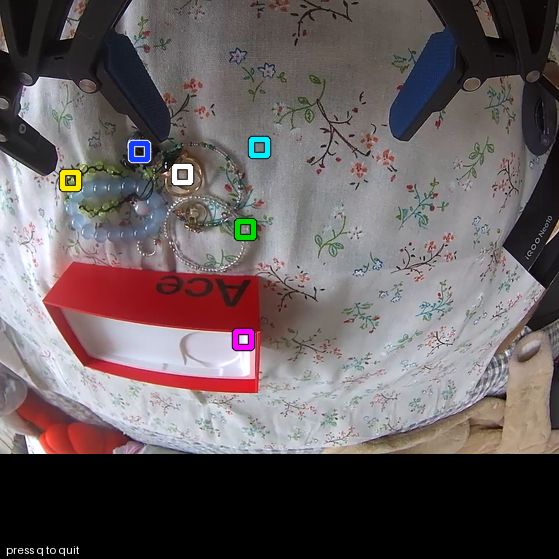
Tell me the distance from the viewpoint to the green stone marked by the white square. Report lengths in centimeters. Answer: 15.9cm.
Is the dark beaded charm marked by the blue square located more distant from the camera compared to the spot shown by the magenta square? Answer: No.
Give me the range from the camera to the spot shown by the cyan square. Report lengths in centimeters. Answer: 15.2cm.
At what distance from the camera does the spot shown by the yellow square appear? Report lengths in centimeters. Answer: 13.9cm.
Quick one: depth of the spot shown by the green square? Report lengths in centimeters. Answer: 17.8cm.
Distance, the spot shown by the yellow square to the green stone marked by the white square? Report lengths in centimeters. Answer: 9.0cm.
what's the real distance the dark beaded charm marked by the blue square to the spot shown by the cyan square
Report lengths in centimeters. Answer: 7.5cm.
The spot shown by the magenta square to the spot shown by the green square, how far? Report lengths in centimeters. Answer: 8.6cm.
